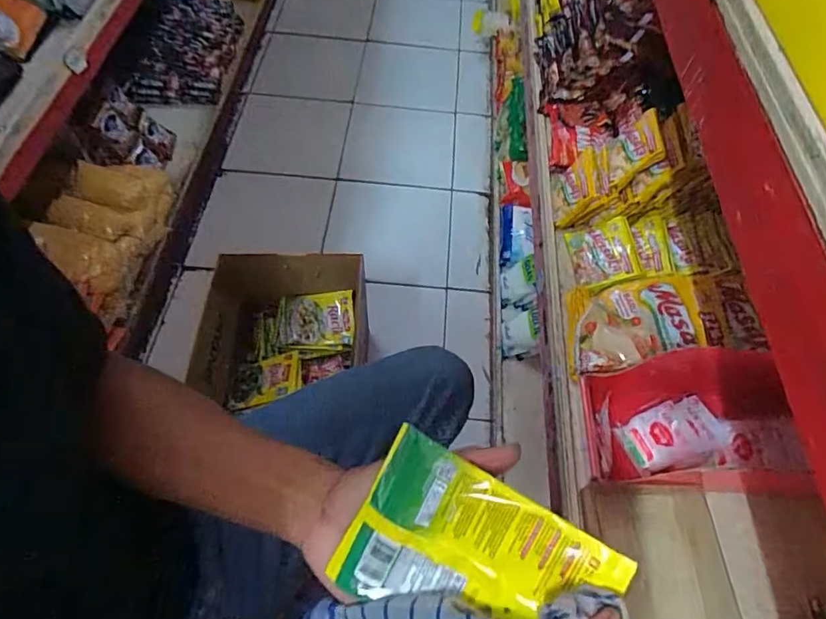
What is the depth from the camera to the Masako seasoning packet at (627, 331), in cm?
60.0
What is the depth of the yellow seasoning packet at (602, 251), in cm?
65.8
